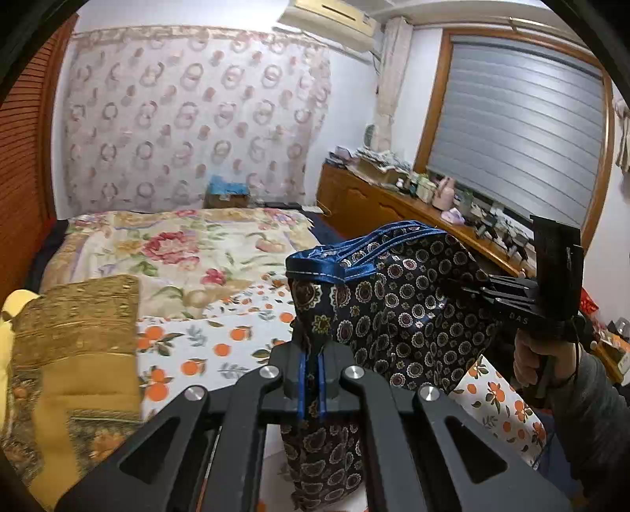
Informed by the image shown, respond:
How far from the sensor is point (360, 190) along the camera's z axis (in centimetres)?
183.8

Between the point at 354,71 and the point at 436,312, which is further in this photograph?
the point at 354,71

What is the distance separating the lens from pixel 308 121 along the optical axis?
187.1cm

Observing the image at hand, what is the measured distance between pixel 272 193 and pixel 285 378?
84.91 inches

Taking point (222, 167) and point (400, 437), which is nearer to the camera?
point (400, 437)

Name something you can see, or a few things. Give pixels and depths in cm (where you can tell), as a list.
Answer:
- orange-print white cloth (221, 347): 27.7 cm
- floral bedspread (177, 248): 90.6 cm
- gold cushion (75, 315)

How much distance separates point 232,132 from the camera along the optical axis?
166.2cm

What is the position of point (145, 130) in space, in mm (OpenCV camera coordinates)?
(-1258, -977, 1281)

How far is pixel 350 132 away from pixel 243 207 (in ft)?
4.283

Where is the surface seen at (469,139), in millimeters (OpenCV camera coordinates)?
(1185, -920, 1373)

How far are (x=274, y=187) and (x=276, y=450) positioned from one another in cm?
210.0

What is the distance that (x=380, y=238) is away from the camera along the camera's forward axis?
0.180 meters

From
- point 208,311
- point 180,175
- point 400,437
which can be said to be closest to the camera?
point 400,437

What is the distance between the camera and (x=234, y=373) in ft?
0.822

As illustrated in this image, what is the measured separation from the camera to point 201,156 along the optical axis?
1642 mm

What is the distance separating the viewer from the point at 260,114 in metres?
1.676

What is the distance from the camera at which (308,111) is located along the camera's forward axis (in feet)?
5.964

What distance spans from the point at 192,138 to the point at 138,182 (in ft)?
1.819
